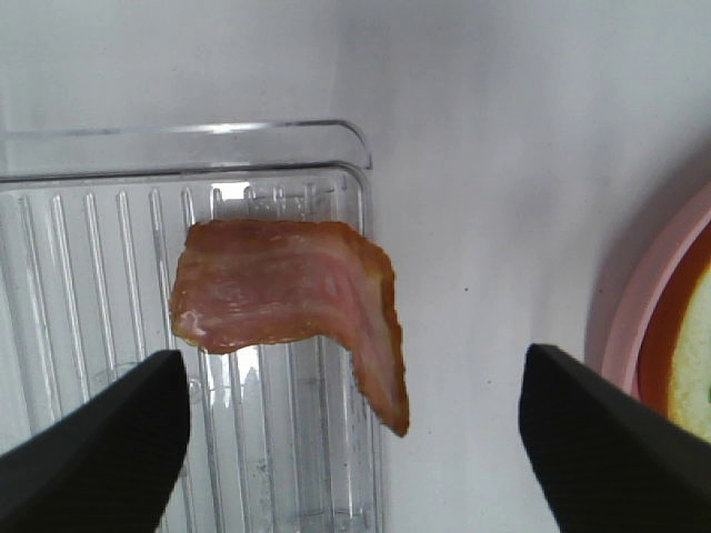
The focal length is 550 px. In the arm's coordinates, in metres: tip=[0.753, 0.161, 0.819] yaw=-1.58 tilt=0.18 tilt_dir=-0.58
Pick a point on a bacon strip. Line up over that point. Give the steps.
Bacon strip: pixel (258, 282)
Going straight down, the gripper lands at: (330, 293)
Error right in the picture ≈ -0.024 m
Error up in the picture ≈ 0.001 m
Picture right, in the arm's axes = (cos(yaw), sin(yaw)) = (cos(-1.58), sin(-1.58)) = (-0.009, -1.000)
Picture up, in the arm's axes = (-sin(yaw), cos(yaw)) = (1.000, -0.009)
Move = error right · picture right + error up · picture up = -0.024 · (-0.009, -1.000) + 0.001 · (1.000, -0.009) = (0.001, 0.024) m
Goal = tip + move = (0.753, 0.161) + (0.001, 0.024) = (0.754, 0.185) m
Distance to move = √(0.001² + 0.024²) = 0.024 m
Already lined up (within 0.02 m)? 0.024 ≥ 0.02, so no
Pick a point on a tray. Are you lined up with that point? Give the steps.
Tray: pixel (100, 204)
Going straight down, the gripper lands at: (330, 293)
Error right in the picture ≈ -0.079 m
Error up in the picture ≈ 0.026 m
Picture right, in the arm's axes = (cos(yaw), sin(yaw)) = (cos(-1.58), sin(-1.58)) = (-0.009, -1.000)
Picture up, in the arm's axes = (-sin(yaw), cos(yaw)) = (1.000, -0.009)
Move = error right · picture right + error up · picture up = -0.079 · (-0.009, -1.000) + 0.026 · (1.000, -0.009) = (0.027, 0.079) m
Goal = tip + move = (0.753, 0.161) + (0.027, 0.079) = (0.780, 0.240) m
Distance to move = √(0.027² + 0.079²) = 0.083 m
Lined up (within 0.02 m)? 0.083 ≥ 0.02, so no
